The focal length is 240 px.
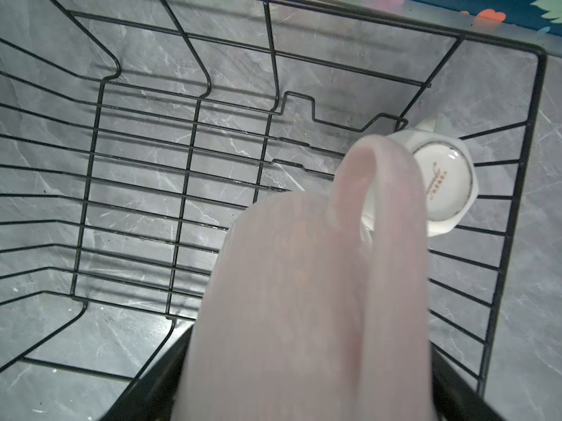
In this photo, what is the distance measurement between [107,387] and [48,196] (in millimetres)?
225

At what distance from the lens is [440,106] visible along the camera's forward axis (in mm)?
262

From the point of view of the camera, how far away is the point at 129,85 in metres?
0.274

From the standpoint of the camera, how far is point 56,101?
0.962ft

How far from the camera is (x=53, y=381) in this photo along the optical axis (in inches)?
12.29

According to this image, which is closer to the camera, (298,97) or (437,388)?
(437,388)

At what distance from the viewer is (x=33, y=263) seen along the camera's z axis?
305mm

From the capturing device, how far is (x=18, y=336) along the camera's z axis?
31.2cm

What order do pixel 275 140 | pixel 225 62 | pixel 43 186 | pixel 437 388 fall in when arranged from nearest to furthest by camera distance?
pixel 437 388 < pixel 275 140 < pixel 225 62 < pixel 43 186

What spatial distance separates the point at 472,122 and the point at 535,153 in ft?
0.277

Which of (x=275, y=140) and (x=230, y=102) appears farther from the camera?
(x=230, y=102)

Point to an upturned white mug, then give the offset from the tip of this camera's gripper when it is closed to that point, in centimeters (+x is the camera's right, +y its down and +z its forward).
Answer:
[445,181], offset (9.4, -6.4, 4.0)

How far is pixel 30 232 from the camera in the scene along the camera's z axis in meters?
0.303

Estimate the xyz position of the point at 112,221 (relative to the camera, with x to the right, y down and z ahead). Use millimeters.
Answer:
(-197, 11, 295)

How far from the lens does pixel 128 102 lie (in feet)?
0.940

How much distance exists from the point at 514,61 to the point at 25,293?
63.5 cm

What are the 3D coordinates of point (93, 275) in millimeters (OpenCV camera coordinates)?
(-218, 72, 299)

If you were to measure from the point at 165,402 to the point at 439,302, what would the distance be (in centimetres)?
30.5
